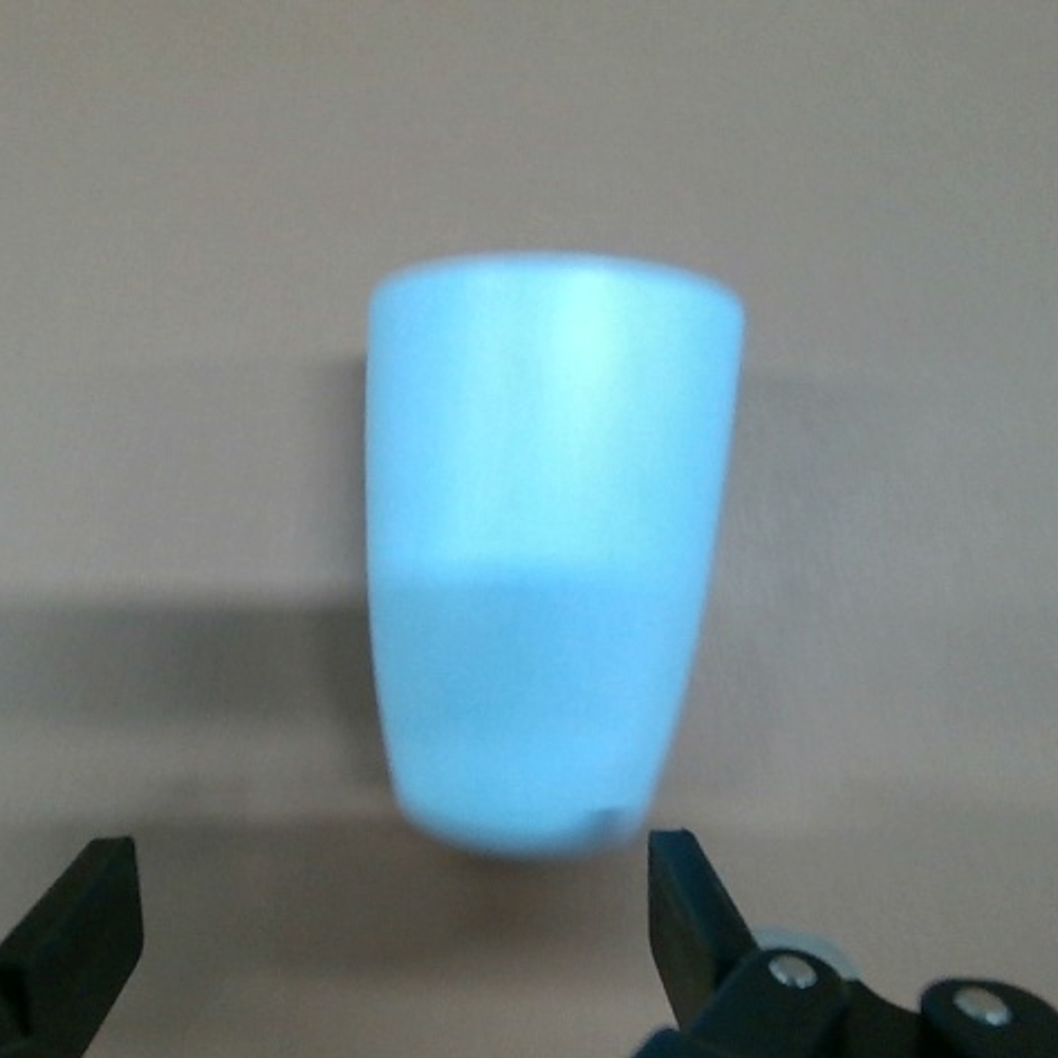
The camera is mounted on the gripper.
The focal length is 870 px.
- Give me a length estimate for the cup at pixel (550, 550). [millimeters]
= 105
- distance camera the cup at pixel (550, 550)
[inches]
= 5.6
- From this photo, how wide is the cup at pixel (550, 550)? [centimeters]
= 6.5
